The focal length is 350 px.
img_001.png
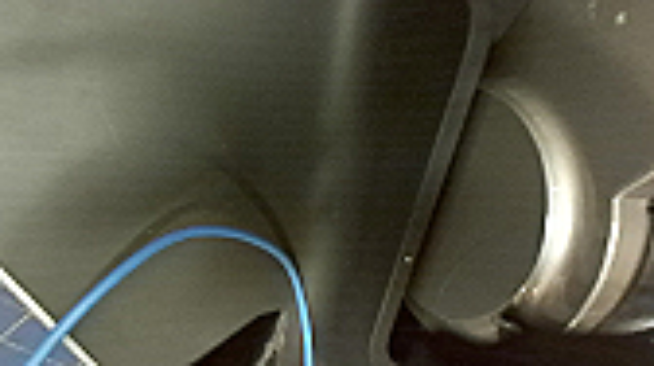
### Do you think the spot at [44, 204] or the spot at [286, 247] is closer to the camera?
The spot at [44, 204] is closer.

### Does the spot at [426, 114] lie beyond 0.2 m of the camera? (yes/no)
No.

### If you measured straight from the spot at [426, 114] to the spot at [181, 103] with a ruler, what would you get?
About 0.094 m.

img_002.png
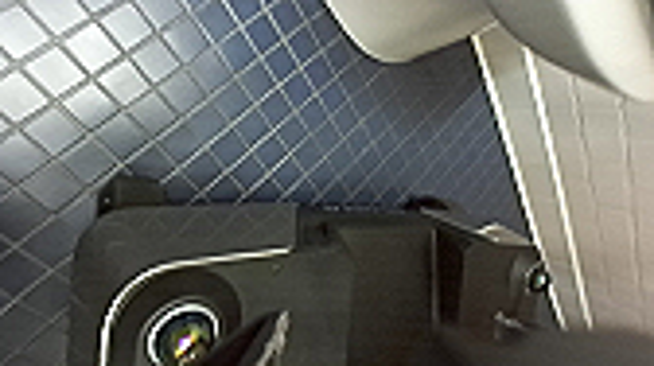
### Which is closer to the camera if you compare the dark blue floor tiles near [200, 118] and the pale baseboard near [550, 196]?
The dark blue floor tiles.

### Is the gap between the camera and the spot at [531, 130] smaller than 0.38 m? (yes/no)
No.

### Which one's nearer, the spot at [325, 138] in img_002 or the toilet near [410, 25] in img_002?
The toilet near [410, 25] in img_002 is nearer the lens.

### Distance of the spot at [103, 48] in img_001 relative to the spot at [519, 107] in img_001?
~0.142 m

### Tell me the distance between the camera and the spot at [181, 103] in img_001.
0.131 m from the camera.

